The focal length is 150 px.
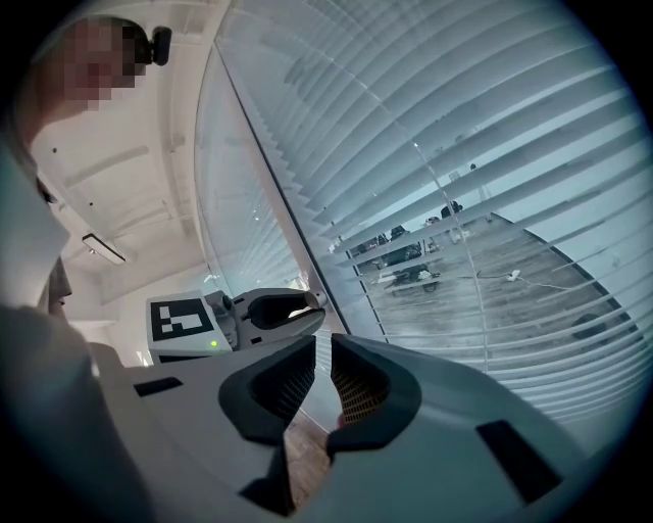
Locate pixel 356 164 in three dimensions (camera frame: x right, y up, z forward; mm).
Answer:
(37, 108, 158)

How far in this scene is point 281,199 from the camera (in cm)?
21.7

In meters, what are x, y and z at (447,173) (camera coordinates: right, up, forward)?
(0.108, 0.075, 0.103)

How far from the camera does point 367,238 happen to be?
182 mm

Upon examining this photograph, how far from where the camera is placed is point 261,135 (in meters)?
0.220

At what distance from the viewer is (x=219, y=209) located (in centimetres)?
62.2

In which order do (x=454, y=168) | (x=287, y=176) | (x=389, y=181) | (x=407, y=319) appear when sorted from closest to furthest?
(x=454, y=168) → (x=389, y=181) → (x=407, y=319) → (x=287, y=176)

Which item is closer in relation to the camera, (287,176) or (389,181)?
(389,181)

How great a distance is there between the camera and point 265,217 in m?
0.336

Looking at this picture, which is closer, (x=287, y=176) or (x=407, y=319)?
(x=407, y=319)

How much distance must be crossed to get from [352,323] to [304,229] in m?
0.153

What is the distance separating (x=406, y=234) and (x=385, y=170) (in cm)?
7.0

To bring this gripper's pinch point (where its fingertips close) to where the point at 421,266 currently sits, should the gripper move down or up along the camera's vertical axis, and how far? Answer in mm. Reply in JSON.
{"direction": "up", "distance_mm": 46}

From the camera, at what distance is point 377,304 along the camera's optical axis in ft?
0.654

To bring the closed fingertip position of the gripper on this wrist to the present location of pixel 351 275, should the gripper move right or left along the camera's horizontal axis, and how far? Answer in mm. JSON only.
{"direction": "right", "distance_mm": 45}

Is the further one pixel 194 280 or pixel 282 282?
pixel 194 280

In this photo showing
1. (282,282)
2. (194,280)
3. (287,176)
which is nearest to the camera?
(287,176)

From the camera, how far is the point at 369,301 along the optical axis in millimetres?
205

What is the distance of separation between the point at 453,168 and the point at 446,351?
0.668 ft

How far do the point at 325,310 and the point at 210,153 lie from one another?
85.0 centimetres

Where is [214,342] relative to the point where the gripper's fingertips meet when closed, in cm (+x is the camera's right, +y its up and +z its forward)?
(-9.7, -2.6, 1.1)

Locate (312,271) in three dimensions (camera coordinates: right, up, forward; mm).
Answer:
(-16, -17, 216)

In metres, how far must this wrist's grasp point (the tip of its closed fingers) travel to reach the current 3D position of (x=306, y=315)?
0.095

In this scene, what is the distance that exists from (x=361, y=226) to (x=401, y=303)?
4.24 inches

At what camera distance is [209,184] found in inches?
26.66

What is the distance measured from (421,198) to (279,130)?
0.249m

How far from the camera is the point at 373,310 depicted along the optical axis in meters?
0.204
